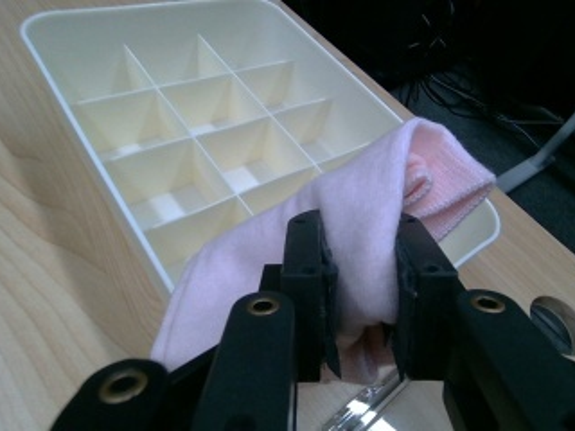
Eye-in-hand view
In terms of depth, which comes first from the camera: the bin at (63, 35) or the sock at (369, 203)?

sock

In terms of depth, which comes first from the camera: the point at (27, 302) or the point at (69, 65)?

point at (27, 302)

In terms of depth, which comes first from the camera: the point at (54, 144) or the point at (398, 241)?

point at (398, 241)

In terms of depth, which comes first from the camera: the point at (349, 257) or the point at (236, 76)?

point at (349, 257)

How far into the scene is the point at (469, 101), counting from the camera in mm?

1601

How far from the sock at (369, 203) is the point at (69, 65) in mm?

294

